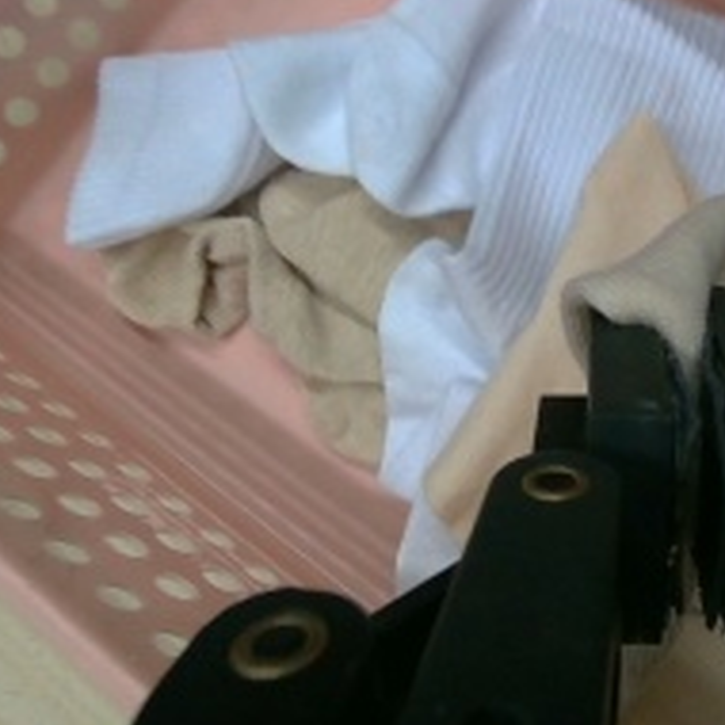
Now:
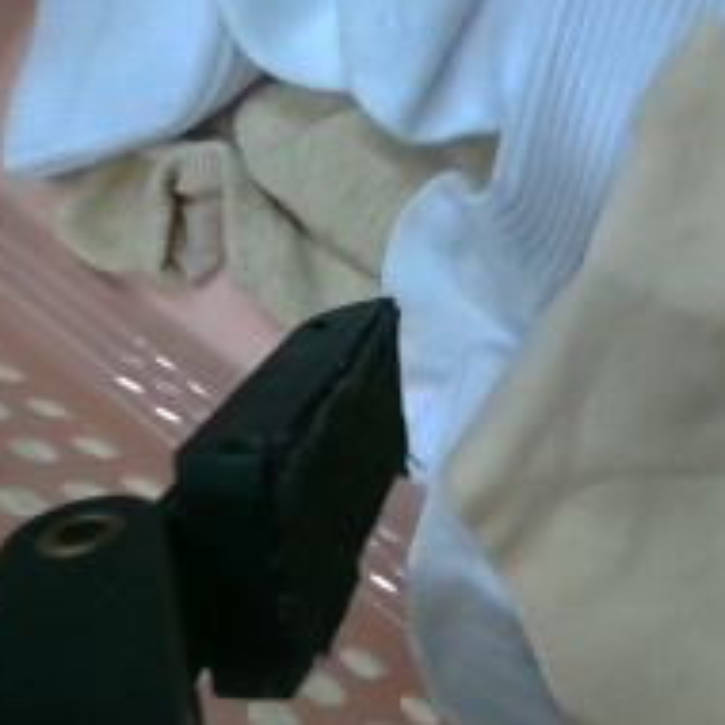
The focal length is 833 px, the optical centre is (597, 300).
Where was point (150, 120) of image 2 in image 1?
[189, 200]
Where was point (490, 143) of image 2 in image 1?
[467, 215]
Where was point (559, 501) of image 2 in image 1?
hidden
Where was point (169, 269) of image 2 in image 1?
[201, 324]
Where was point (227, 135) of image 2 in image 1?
[252, 212]
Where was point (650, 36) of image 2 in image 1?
[598, 129]
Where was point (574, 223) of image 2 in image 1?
[534, 278]
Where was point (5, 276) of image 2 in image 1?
[59, 333]
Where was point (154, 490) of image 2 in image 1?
[183, 507]
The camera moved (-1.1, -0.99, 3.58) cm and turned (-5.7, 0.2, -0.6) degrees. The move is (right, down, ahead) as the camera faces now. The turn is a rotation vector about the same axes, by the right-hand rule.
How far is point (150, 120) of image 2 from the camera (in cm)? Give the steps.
Same point in image 1: (189, 200)
Lens distortion: small
With the camera's turn undone = (189, 200) rotated by (5.7, -0.2, 0.6) degrees = (180, 110)
Shift in x = 180 - 150 = 30 px
Pixels from centre = 180 - 597 = -417 px
Depth = (focal length * move right - pixels from centre * move ahead) / shift = (833 * (-1.1) - (-417) * 3.58) / 30 = (-916.3 - (-1492.86)) / 30 = 576.56 / 30 = 19.2 cm
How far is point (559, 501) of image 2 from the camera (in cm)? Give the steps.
Same point in image 1: hidden, so can't triangulate
Depth ~ 15.1 cm
